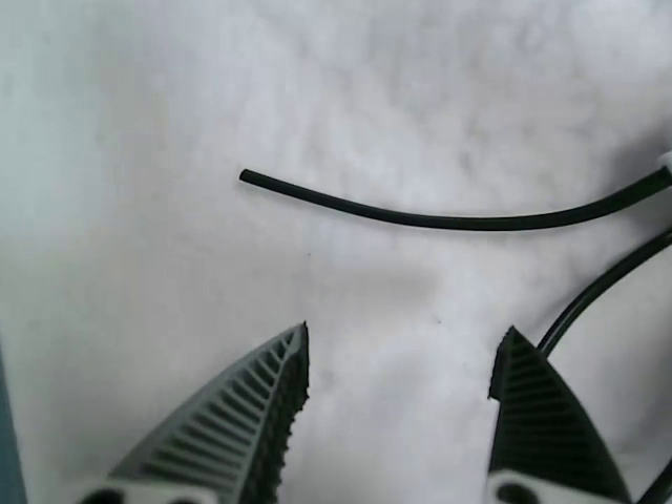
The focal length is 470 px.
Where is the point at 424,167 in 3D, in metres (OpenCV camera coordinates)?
(0.027, -0.026, 0.148)

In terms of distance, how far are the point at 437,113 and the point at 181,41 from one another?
0.089 meters

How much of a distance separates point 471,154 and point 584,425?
84mm

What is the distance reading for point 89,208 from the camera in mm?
168

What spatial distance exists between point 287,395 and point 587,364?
93 millimetres

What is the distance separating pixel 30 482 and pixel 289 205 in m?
0.144

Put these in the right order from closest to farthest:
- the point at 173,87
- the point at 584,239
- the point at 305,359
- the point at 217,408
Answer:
the point at 217,408
the point at 305,359
the point at 584,239
the point at 173,87

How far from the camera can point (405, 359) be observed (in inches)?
5.93

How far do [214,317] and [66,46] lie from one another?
0.109 meters

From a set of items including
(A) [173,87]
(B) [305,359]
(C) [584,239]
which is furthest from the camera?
(A) [173,87]

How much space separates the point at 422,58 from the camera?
0.481ft

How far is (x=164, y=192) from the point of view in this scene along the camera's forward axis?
163 millimetres

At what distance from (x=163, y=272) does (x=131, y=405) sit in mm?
49

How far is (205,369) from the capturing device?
0.163m

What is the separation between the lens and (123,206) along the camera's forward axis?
0.544 ft

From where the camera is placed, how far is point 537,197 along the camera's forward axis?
5.60 inches

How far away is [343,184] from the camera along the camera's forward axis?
0.499 ft

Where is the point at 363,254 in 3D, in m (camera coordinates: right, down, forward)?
(0.009, 0.001, 0.152)

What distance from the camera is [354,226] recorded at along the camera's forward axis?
0.152m

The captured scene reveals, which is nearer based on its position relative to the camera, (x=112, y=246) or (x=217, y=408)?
(x=217, y=408)

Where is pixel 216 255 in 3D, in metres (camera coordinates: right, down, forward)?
(-0.041, 0.002, 0.161)

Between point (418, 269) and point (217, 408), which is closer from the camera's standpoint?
point (217, 408)

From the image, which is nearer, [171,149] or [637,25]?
[637,25]
